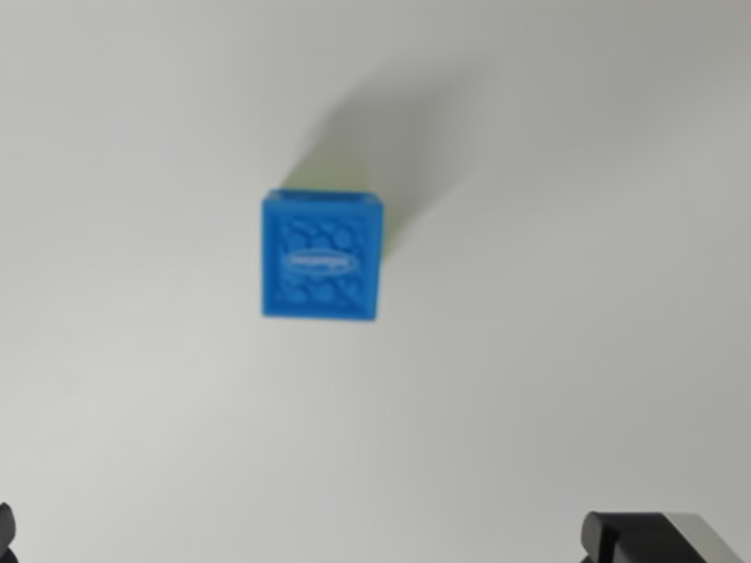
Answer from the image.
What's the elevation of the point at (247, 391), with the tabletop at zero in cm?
0.0 centimeters
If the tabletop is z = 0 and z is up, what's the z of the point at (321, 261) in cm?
10.0 centimeters
